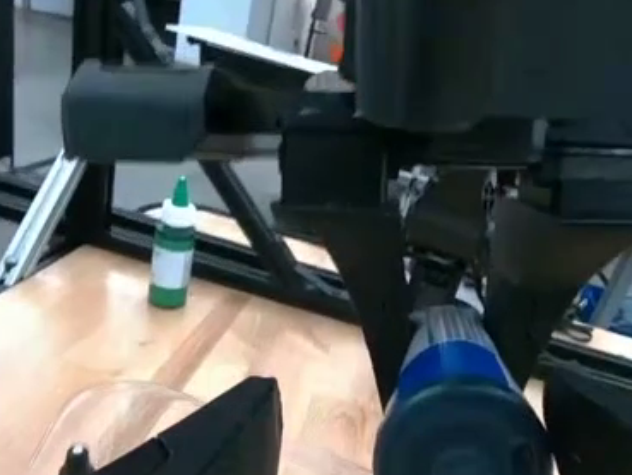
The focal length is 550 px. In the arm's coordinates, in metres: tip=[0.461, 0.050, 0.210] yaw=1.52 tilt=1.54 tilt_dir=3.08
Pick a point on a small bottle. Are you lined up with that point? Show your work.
Small bottle: at (173, 240)
Spot straight below the gripper: (415, 388)
Offset right in the image ≈ -0.152 m
Offset up in the image ≈ 0.372 m
Image right, in the arm's axes = (cos(yaw), sin(yaw)) = (cos(1.52), sin(1.52)) = (0.051, 0.999)
Image up, in the arm's axes = (-sin(yaw), cos(yaw)) = (-0.999, 0.051)
Move = offset right · image right + offset up · image up = -0.152 · (0.051, 0.999) + 0.372 · (-0.999, 0.051) = (-0.379, -0.133) m
New position = tip + move = (0.461, 0.050) + (-0.379, -0.133) = (0.082, -0.083) m
Distance to move = √((-0.379)² + (-0.133)²) = 0.402 m
Lined up (within 0.02 m)? 0.402 ≥ 0.02, so no
